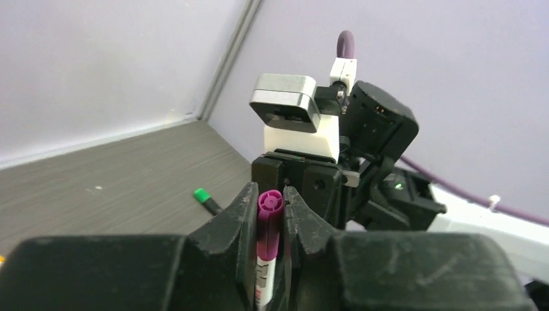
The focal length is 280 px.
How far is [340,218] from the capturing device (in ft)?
0.707

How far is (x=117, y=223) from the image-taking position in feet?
1.677

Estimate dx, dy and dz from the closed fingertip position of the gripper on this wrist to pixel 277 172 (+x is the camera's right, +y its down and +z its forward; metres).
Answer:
(0.005, -0.007, 0.047)

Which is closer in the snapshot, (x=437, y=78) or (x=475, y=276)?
(x=475, y=276)

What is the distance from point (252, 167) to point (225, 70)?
2.221 feet

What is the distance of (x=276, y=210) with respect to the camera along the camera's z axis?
123 mm

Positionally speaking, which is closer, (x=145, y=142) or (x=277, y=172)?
(x=277, y=172)

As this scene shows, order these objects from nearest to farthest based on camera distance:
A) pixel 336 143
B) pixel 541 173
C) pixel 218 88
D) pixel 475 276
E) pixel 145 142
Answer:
pixel 475 276
pixel 336 143
pixel 541 173
pixel 145 142
pixel 218 88

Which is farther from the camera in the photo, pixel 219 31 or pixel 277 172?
pixel 219 31

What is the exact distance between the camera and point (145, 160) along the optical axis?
0.652m

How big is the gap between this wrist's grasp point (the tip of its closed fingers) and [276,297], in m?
0.078

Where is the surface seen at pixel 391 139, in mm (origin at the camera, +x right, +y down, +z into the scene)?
(105, -16, 250)

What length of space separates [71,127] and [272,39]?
513 millimetres

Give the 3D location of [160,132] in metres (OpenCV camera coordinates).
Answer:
(-0.306, -0.066, 0.748)

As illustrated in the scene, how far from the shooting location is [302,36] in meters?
0.700

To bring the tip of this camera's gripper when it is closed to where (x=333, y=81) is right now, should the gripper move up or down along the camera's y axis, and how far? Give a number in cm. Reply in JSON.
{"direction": "up", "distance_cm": 6.7}

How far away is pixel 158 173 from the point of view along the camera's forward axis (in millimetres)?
645

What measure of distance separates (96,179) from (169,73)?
298 millimetres

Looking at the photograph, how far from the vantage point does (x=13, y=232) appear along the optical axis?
1.379 ft

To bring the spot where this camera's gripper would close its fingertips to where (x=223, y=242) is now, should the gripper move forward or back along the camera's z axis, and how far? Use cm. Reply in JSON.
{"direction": "back", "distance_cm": 7.5}

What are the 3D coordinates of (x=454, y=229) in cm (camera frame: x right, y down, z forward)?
(17.3, 6.9, 26.5)

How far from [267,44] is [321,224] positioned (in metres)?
0.735

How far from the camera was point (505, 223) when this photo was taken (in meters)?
0.275

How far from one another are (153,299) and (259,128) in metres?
0.806

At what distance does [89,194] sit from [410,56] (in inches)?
27.80

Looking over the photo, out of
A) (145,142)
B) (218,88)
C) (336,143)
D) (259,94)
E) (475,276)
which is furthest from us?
(218,88)

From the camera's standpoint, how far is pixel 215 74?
823mm
